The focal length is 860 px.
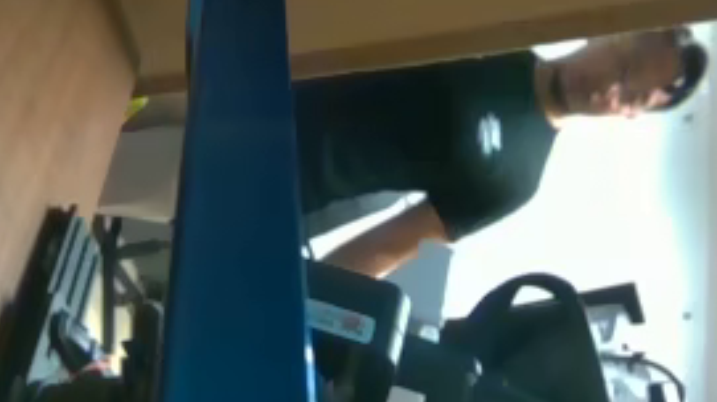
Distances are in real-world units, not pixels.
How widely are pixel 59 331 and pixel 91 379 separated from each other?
0.058 m

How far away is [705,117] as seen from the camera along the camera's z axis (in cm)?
319.7

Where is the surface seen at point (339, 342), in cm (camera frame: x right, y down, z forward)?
(-0.5, 3.4, 21.8)

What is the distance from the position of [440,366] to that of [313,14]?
0.719 meters

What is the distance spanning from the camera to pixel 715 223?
3.437 m

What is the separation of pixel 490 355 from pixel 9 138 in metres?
0.451

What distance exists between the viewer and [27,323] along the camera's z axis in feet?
1.929

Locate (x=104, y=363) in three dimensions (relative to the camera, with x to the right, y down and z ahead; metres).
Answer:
(-0.183, 0.116, 0.613)

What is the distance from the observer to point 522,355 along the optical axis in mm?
302

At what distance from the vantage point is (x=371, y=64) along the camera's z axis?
3.097ft

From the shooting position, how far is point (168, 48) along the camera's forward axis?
961 millimetres

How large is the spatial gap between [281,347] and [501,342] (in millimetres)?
243

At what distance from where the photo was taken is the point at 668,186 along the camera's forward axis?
3359 mm

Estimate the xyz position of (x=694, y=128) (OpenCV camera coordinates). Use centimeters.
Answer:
(118.7, -27.1, 322.6)

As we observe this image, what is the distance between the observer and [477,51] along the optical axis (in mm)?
936

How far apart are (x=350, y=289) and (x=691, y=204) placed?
3407 millimetres

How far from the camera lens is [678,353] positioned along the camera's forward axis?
12.363 feet
